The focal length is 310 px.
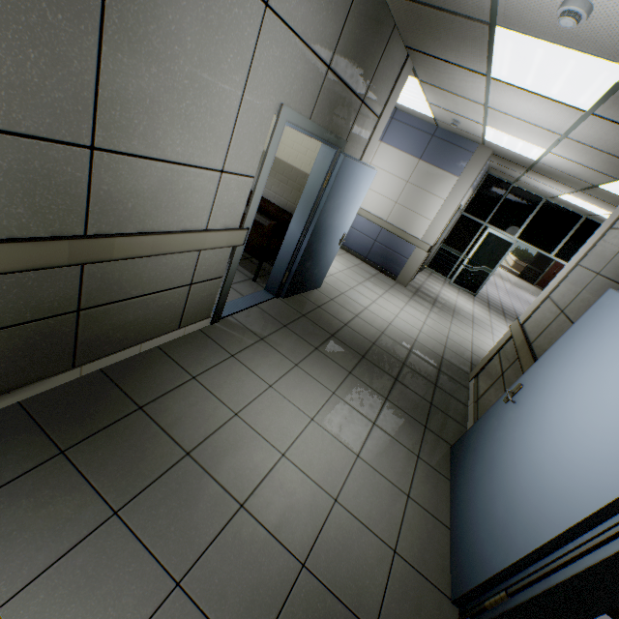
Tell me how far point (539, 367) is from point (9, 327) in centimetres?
368

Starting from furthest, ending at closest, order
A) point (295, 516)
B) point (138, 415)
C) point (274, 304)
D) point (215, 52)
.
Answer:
point (274, 304) → point (138, 415) → point (295, 516) → point (215, 52)

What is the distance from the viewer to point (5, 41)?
1.12m

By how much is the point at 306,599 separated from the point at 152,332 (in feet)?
7.14

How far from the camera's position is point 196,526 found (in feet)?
5.90

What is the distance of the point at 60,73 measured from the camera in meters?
1.28

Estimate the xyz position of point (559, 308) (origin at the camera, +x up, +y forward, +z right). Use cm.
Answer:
(2, 353, 285)

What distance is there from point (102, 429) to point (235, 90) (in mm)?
2380

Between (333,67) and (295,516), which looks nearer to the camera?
(295,516)

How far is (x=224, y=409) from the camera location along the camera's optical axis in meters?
2.54

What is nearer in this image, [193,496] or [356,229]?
[193,496]

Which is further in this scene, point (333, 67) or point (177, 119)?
point (333, 67)

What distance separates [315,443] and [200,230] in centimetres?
198

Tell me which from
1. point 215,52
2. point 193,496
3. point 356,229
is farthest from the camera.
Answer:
point 356,229

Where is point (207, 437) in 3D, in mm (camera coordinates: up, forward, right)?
(-943, 2277, -751)

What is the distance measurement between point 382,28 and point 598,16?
71.2 inches

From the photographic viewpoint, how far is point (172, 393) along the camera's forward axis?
247 cm

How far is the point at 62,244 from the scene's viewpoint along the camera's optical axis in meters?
1.62

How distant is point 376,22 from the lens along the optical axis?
2.83 meters

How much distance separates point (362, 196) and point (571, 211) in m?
7.52

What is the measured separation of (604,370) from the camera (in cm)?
192

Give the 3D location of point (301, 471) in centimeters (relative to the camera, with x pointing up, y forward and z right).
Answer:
(-124, 236, -6)

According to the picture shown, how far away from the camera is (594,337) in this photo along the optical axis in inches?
85.7
